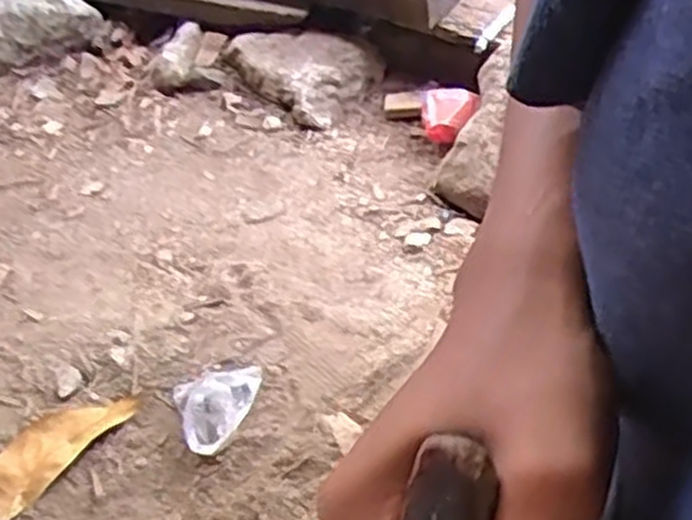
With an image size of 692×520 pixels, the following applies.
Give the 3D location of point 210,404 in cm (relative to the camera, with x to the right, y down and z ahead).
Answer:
(-8.4, 8.9, 53.2)

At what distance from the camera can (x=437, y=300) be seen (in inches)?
23.08

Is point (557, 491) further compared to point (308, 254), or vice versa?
point (308, 254)

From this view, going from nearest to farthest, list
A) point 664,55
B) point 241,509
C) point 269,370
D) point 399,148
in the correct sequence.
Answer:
point 664,55 → point 241,509 → point 269,370 → point 399,148

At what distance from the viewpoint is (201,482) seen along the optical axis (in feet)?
1.690

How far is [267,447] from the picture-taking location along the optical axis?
52.0cm

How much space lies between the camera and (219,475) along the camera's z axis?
0.515 metres

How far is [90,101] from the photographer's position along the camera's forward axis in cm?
79.2

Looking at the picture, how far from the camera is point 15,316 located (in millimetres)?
626

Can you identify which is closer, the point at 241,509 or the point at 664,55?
the point at 664,55

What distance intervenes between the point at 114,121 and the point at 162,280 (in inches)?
8.68

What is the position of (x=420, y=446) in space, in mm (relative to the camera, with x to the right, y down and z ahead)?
(17, 44, 203)

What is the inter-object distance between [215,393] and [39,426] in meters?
0.117

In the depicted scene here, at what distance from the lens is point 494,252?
261 millimetres

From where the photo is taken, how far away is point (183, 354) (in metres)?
0.570

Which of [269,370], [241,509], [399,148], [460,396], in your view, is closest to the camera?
[460,396]

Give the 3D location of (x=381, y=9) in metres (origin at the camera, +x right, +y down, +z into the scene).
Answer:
(0.033, -0.231, 0.792)

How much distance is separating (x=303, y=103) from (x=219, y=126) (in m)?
0.078

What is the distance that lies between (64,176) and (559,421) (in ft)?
2.046

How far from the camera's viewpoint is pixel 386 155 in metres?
0.709

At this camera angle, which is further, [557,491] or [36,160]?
[36,160]

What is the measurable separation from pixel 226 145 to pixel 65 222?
0.146 m

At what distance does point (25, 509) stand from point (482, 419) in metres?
0.401
